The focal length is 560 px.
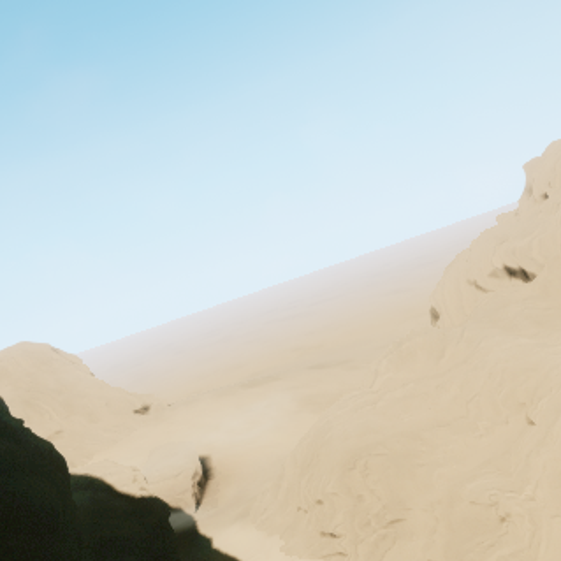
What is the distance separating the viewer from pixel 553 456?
4430cm

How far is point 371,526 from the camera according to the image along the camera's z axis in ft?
159

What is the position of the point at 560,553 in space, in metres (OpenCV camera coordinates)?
(17.94, 18.18, 42.77)

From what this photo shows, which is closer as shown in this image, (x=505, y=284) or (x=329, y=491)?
(x=329, y=491)

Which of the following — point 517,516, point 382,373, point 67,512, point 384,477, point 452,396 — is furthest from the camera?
point 382,373

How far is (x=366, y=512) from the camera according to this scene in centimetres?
4844

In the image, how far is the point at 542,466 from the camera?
44.5 meters

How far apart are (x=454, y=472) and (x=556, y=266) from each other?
25.7 metres

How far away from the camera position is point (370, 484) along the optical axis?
48.0 metres

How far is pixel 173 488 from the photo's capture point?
65247 mm

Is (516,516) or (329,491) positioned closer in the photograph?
(516,516)

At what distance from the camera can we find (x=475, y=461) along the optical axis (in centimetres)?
4816

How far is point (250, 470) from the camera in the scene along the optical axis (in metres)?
71.0

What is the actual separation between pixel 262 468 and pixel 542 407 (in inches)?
1369

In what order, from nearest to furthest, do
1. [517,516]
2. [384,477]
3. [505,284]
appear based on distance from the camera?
[517,516], [384,477], [505,284]

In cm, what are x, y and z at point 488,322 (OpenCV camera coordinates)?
(1928, 401, 6005)

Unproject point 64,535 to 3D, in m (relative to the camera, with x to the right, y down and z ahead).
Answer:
(-12.88, 15.02, 31.78)

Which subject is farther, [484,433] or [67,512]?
[484,433]

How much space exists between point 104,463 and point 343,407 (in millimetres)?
24311

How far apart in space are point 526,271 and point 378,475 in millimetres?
30052

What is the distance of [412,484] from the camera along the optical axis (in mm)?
47261

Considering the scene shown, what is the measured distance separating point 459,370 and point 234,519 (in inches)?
1063

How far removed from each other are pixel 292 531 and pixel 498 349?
24.0m
